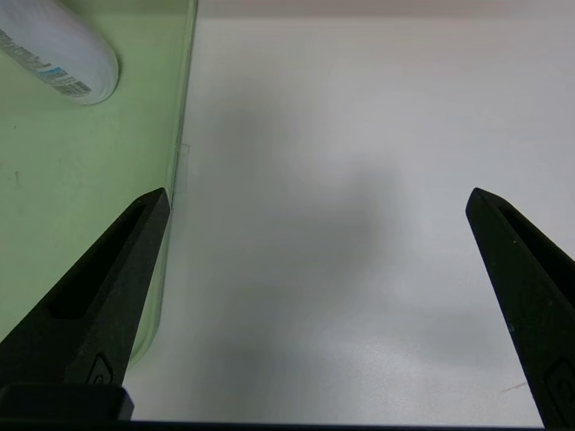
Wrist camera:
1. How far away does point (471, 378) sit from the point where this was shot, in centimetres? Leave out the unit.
20.2
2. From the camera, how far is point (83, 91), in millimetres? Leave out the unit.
229
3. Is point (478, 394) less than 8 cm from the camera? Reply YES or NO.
NO
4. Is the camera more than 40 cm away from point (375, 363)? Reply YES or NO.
NO
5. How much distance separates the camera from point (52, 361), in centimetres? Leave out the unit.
6.3
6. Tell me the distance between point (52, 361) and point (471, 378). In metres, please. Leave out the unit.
0.204
